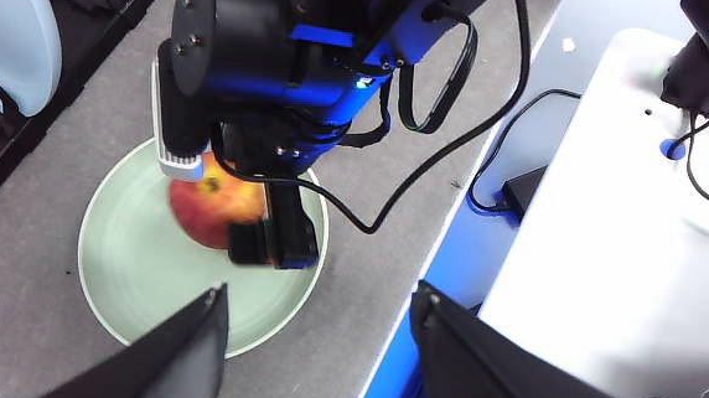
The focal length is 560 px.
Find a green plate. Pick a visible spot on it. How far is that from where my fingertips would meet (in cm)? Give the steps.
Where the fingertips would meet: pixel (321, 300), depth: about 13.3 cm
Green plate: pixel (143, 269), depth: about 46.1 cm
Forward = object depth - fingertip depth = 46.1 - 13.3 = 32.8 cm
Right of the fingertips: about -14.6 cm
Down from the fingertips: about 4.1 cm
Total distance = sqrt(forward^2 + right^2 + down^2) = sqrt(32.8^2 + (-14.6)^2 + 4.1^2) = 36.1 cm
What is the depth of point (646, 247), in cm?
43.3
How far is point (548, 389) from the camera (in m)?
0.083
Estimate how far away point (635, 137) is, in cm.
46.4
